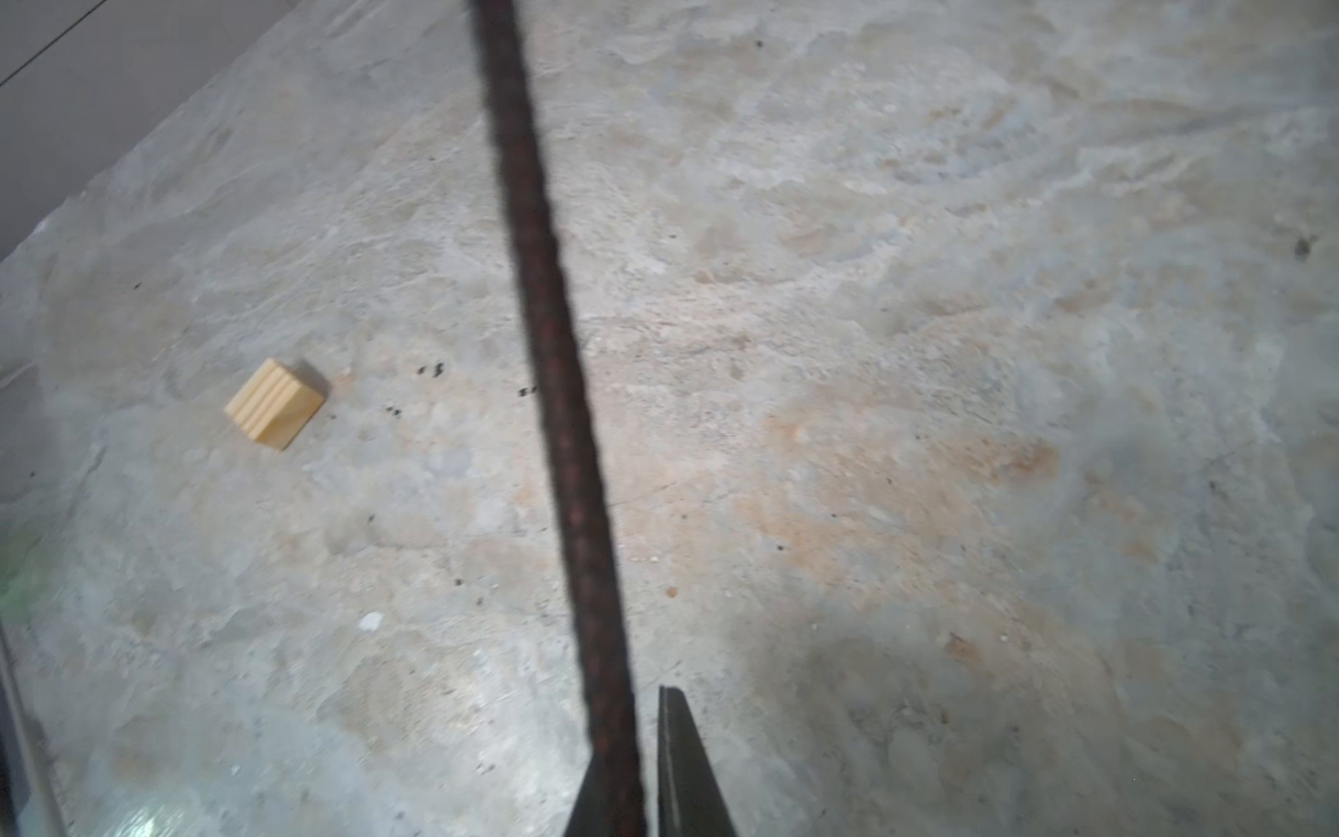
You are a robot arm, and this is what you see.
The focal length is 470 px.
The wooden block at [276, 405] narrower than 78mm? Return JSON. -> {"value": true}
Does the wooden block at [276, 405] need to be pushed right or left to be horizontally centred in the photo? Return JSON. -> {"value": "right"}
